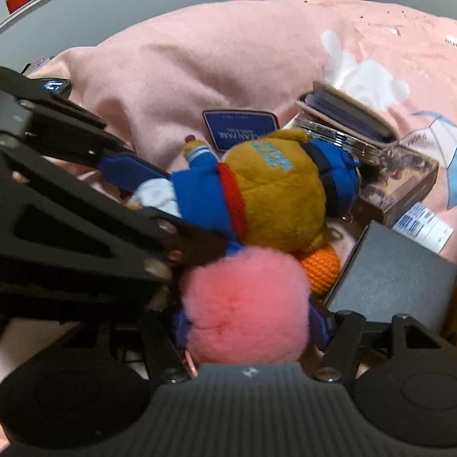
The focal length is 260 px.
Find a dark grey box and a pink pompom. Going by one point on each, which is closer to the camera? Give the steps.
Dark grey box: pixel (397, 278), depth ≈ 14.1 cm
Pink pompom: pixel (245, 302), depth ≈ 10.5 cm
Depths: 10.5 < 14.1
Answer: pink pompom
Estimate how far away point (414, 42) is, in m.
0.36
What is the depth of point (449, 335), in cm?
11.1
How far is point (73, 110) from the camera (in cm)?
10.1
